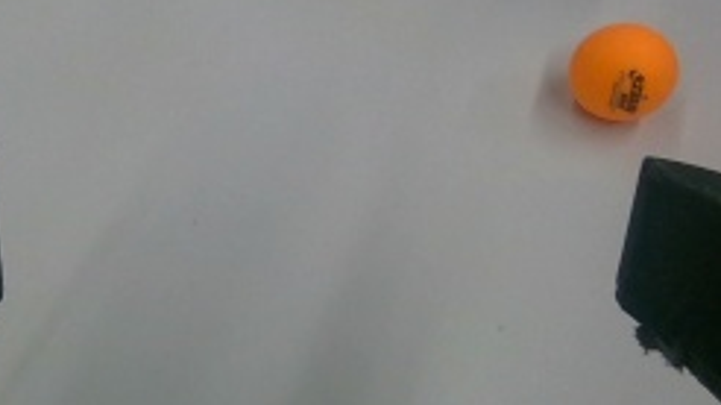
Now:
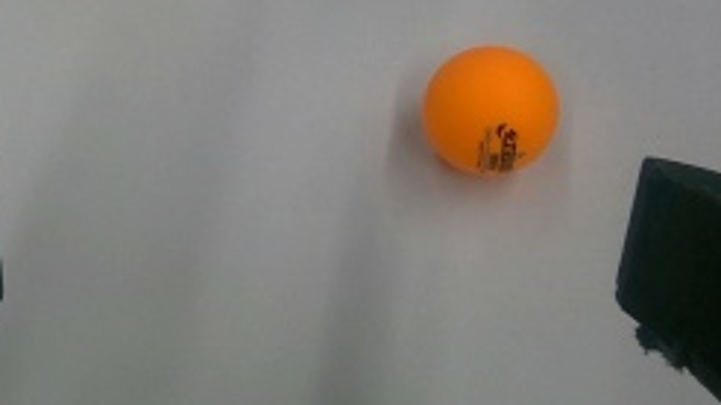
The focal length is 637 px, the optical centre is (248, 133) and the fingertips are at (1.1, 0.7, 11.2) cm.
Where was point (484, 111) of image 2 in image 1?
[619, 62]
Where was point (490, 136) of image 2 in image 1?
[623, 78]
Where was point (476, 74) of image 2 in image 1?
[615, 39]
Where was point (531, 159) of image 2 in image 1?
[653, 107]
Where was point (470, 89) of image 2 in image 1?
[609, 48]
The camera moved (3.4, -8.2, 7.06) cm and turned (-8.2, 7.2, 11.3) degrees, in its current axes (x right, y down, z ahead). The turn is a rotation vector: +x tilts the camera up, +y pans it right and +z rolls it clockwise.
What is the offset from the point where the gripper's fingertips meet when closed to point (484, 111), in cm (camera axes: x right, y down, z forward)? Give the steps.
Match in image 1: (619, 62)
Lens distortion: small
Without the rotation = (619, 62) rotated by (8.2, -7.2, -11.3) degrees = (500, -87)
Shift in y = -87 - 111 = -198 px
Pixels from centre = -87 - 133 = -220 px
Depth = (focal length · move down - pixels from centre · move ahead) / shift = (637 · (-8.2) - (-220) · 7.06) / (-198) = (-5223.4 - (-1553.2)) / (-198) = -3670.2 / (-198) = 18.5 cm
Right of the camera = (x - centre x) · depth / focal length = (484 - 248) · 18.5 / 637 = 6.9 cm
Down from the camera = (y - centre y) · depth / focal length = (111 - 133) · 18.5 / 637 = -0.6 cm
From the fingertips = (right, down, depth) - fingertips = (6.9, -0.6, 18.5) - (1.1, 0.7, 11.2) = (5.8, -1.3, 7.3) cm
Would the fingertips close on that exact spot? no
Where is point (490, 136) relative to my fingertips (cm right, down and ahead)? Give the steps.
Match in image 1: (623, 78)
Lens distortion: small
Without the rotation = (623, 78) rotated by (8.2, -7.2, -11.3) degrees = (506, -72)
Shift in y = -72 - 136 = -208 px
Pixels from centre = -72 - 133 = -205 px
Depth = (focal length · move down - pixels from centre · move ahead) / shift = (637 · (-8.2) - (-205) · 7.06) / (-208) = (-5223.4 - (-1447.3)) / (-208) = -3776.1 / (-208) = 18.2 cm
Right of the camera = (x - centre x) · depth / focal length = (490 - 248) · 18.2 / 637 = 6.9 cm
Down from the camera = (y - centre y) · depth / focal length = (136 - 133) · 18.2 / 637 = 0.1 cm
From the fingertips = (right, down, depth) - fingertips = (6.9, 0.1, 18.2) - (1.1, 0.7, 11.2) = (5.8, -0.6, 7.0) cm
Would the fingertips close on that exact spot? no
